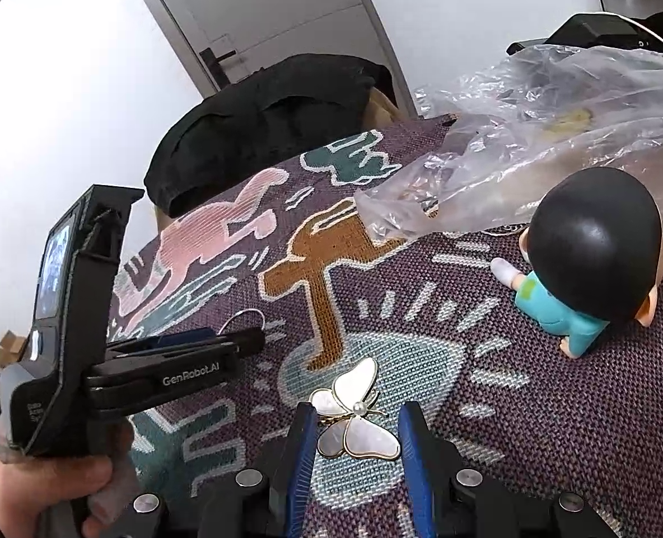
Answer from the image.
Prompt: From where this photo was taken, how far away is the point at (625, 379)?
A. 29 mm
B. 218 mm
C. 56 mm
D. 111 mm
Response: D

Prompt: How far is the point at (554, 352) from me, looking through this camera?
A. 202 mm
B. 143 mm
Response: B

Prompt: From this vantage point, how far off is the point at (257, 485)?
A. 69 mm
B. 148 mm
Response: A

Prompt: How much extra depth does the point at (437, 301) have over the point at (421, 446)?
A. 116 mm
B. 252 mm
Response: A

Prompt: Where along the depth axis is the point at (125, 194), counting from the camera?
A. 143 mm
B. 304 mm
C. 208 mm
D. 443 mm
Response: A

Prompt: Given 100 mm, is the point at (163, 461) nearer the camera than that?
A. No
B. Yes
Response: A

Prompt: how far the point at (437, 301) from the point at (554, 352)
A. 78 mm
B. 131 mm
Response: A

